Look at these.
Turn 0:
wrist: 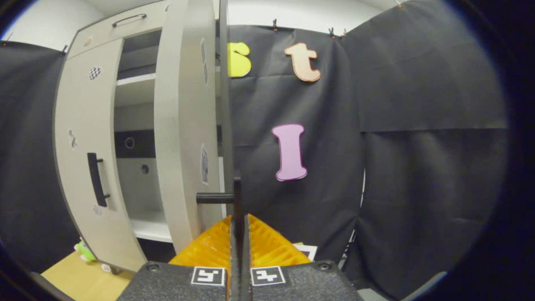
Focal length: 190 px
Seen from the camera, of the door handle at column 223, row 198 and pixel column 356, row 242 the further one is pixel column 356, row 242.
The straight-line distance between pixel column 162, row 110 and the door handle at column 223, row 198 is 82 mm.
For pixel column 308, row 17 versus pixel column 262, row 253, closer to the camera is pixel column 262, row 253.
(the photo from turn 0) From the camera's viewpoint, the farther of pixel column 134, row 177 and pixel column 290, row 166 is pixel column 290, row 166.
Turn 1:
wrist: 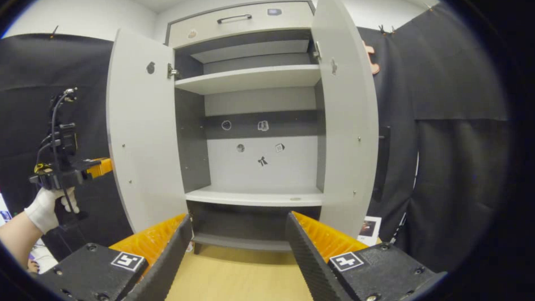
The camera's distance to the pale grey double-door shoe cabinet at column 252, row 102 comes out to 786 mm.
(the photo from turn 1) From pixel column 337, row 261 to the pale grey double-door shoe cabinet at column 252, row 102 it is 780 mm.
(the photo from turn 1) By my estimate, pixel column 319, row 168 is 753 mm from the camera.
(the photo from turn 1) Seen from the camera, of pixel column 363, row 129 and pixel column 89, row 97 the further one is pixel column 89, row 97.
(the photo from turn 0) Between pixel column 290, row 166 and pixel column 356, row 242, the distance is 845 mm.
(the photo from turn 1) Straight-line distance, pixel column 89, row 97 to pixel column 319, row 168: 1337 mm.
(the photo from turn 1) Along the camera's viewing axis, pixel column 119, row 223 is 842 mm out.
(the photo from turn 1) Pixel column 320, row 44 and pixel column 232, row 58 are 459 mm apart.
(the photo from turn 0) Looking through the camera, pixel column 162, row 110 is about 88 mm away.
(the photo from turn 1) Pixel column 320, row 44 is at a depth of 398 mm.
